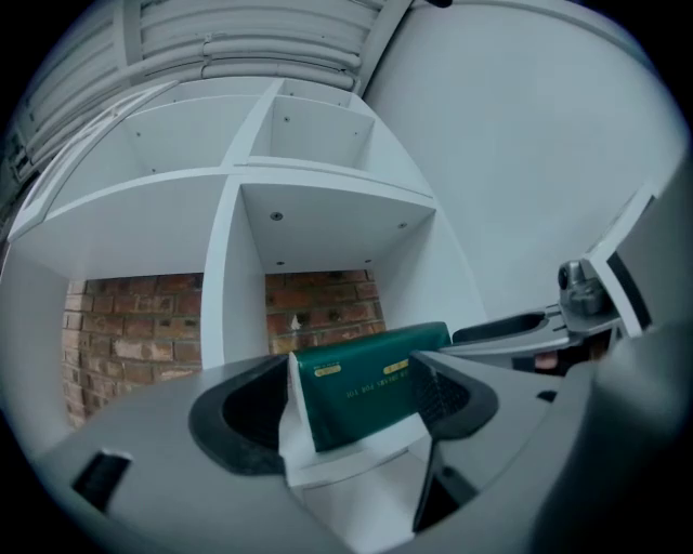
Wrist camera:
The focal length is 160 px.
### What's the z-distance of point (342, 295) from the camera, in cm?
44.7 centimeters.

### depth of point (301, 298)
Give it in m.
0.405 meters.

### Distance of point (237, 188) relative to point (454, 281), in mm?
274 millimeters.

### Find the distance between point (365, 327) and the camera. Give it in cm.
43.5 centimeters.

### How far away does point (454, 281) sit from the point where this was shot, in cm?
20.2 centimeters.

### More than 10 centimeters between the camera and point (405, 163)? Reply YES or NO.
YES.

